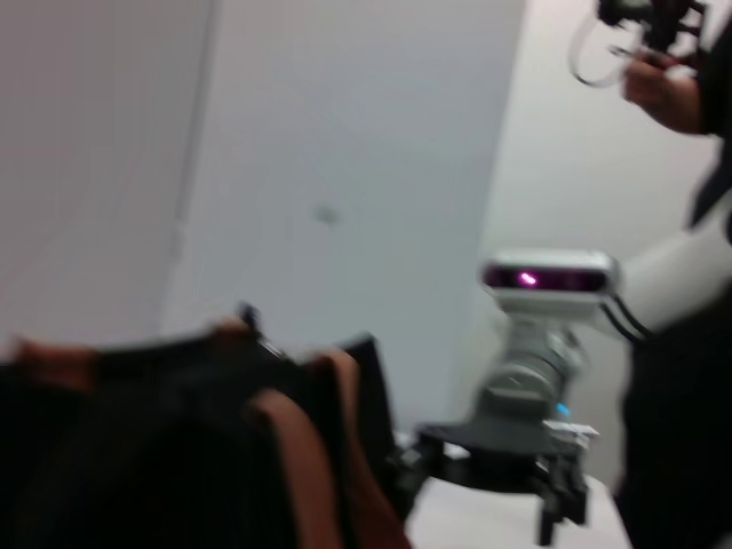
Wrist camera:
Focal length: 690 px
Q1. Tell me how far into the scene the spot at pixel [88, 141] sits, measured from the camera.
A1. 72.1 cm

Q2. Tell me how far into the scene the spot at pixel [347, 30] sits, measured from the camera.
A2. 85.8 cm

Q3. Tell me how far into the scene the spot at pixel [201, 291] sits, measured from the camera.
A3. 91.1 cm

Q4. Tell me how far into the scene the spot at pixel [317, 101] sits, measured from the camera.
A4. 87.1 cm

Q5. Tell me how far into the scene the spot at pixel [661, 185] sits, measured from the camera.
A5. 193.9 cm

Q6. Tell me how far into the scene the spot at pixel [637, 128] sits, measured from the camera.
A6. 192.9 cm

